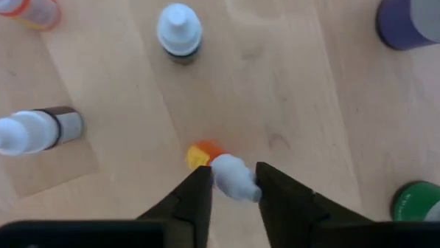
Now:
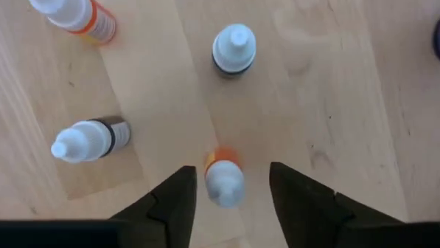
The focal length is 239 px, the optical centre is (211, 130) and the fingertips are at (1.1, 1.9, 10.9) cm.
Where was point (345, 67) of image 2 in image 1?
[296, 50]
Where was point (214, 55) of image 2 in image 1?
[160, 38]
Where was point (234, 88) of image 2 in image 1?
[188, 74]
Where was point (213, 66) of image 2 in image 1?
[166, 52]
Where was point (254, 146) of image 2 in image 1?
[212, 132]
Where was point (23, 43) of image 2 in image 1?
out of view
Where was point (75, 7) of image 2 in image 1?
out of view
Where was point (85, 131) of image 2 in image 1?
[23, 120]
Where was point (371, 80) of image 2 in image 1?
[321, 62]
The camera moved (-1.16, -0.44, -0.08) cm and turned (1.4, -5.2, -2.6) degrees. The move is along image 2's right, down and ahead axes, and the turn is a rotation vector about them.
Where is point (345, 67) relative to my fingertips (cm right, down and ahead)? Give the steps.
Same point in image 1: (296, 50)
Lens distortion: small
With the camera's turn undone = (296, 50) rotated by (-1.4, 5.2, 2.6) degrees = (324, 58)
Parallax in x = 324 - 345 = -21 px
Pixels from centre = 324 - 211 = 113 px
Depth = (focal length × move right - pixels from centre × move ahead) / parallax = (239 × (-1.16) - 113 × (-0.08)) / (-21) = (-277.24 - (-9.04)) / (-21) = -268.2 / (-21) = 12.8 cm
Right of the camera = (x - centre x) × depth / focal length = (345 - 211) × 12.8 / 239 = 7.2 cm
Down from the camera = (y - centre y) × depth / focal length = (67 - 130) × 12.8 / 239 = -3.4 cm
Offset = (right, down, depth) - fingertips = (7.2, -3.4, 12.8) - (1.1, 1.9, 10.9) = (6.1, -5.3, 1.9) cm
Between the fingers? no
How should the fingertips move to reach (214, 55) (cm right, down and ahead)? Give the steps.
Same point in image 1: (160, 38)
Lens distortion: small
With the camera's turn undone = (160, 38) rotated by (-1.4, 5.2, 2.6) degrees = (187, 44)
Parallax in x = 187 - 214 = -27 px
Pixels from centre = 187 - 211 = -24 px
Depth = (focal length × move right - pixels from centre × move ahead) / parallax = (239 × (-1.16) - (-24) × (-0.08)) / (-27) = (-277.24 - 1.92) / (-27) = -279.16 / (-27) = 10.3 cm
Right of the camera = (x - centre x) × depth / focal length = (214 - 211) × 10.3 / 239 = 0.1 cm
Down from the camera = (y - centre y) × depth / focal length = (55 - 130) × 10.3 / 239 = -3.2 cm
Offset = (right, down, depth) - fingertips = (0.1, -3.2, 10.3) - (1.1, 1.9, 10.9) = (-1.0, -5.1, -0.6) cm
Between the fingers? no
